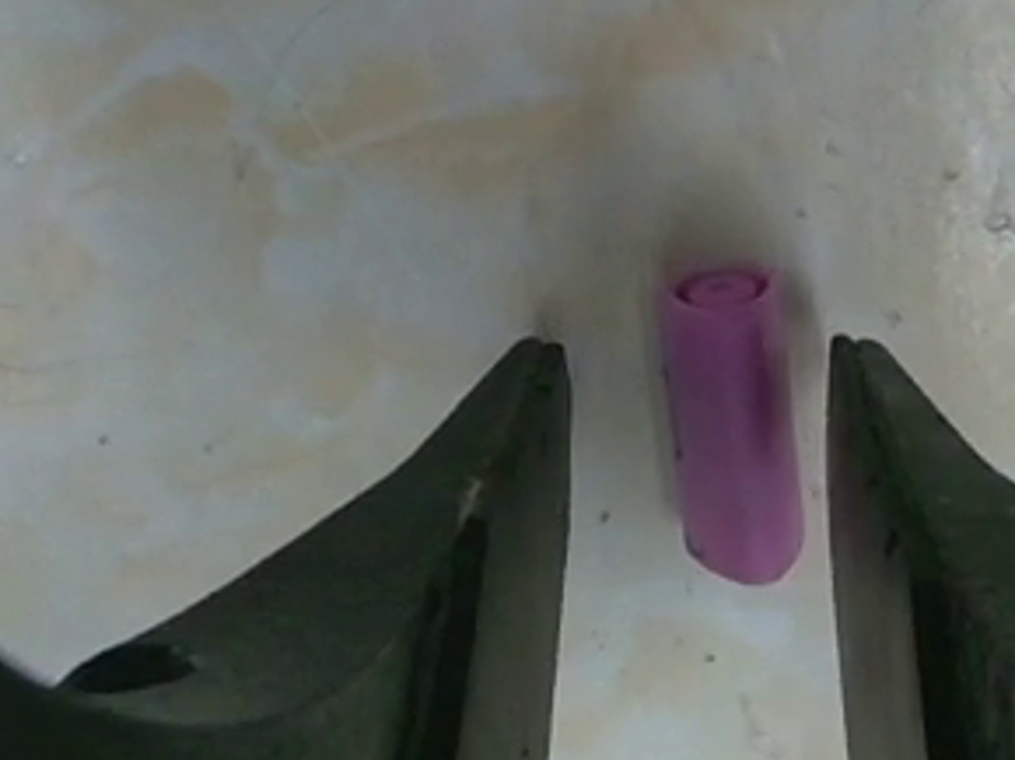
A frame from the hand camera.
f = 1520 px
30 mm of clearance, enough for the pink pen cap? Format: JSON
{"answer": true}
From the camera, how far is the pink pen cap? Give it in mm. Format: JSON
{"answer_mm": 147}
